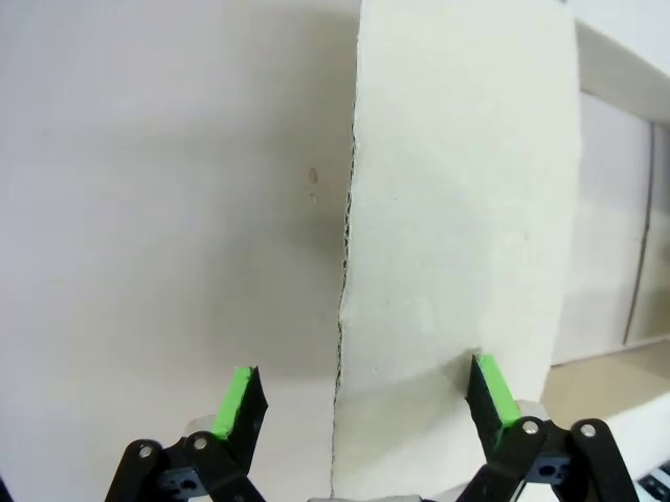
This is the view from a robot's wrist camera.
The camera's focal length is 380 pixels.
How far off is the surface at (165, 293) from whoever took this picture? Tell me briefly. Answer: Roughly 9.1 inches from the viewpoint.
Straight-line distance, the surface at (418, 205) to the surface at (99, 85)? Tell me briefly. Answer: About 8.8 inches.
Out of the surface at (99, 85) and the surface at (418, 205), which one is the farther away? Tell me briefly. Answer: I'd go with the surface at (99, 85).
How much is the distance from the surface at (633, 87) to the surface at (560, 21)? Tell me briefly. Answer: Best guess: 5.7 inches.
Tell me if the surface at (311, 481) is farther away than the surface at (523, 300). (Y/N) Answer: Y
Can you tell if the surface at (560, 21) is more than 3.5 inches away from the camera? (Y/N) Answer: Y
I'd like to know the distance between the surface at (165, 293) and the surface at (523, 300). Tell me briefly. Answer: About 8.3 inches.
